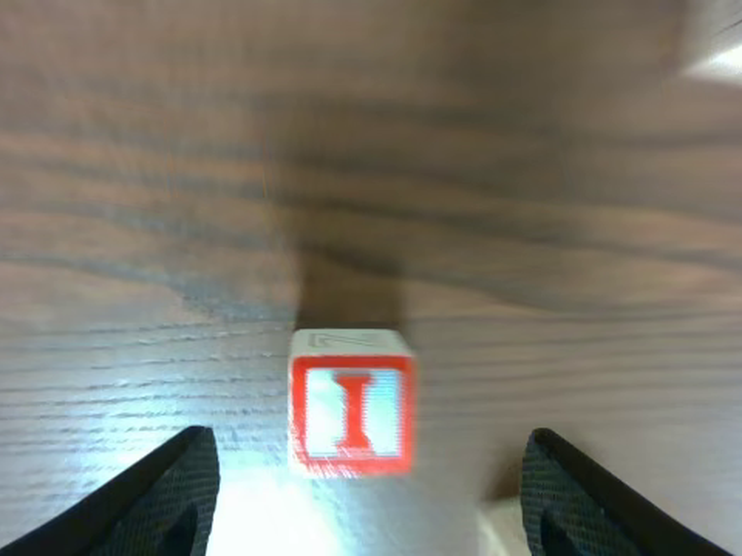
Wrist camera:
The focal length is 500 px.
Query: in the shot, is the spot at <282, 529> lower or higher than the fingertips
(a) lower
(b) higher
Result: a
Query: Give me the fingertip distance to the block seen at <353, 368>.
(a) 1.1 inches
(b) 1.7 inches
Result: a
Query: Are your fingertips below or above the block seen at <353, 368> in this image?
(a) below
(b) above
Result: a
